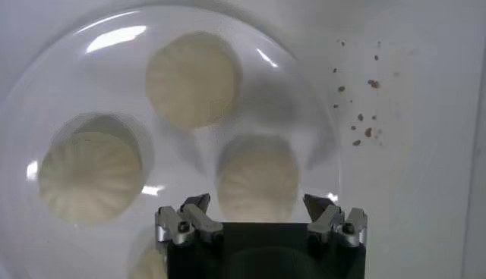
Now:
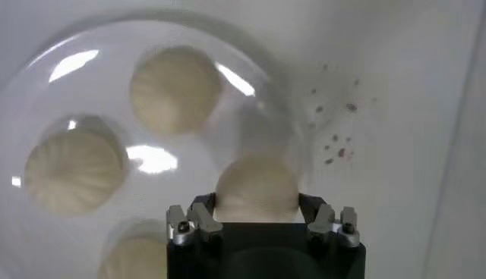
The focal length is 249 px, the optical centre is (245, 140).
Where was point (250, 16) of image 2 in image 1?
out of view
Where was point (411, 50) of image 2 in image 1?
out of view
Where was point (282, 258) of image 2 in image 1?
on the gripper
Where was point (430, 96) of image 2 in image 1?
out of view
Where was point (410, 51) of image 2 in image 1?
out of view
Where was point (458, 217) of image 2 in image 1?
out of view
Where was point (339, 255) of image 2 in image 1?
on the gripper
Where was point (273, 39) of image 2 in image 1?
out of view
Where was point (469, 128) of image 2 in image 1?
out of view
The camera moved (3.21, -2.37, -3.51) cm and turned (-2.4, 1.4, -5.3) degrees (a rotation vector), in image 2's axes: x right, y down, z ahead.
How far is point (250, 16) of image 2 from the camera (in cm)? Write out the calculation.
Same point in image 1: out of view, so can't triangulate
Depth ≈ 29.8 cm
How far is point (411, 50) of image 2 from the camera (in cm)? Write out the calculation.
Same point in image 1: out of view, so can't triangulate
Depth ≈ 33.9 cm
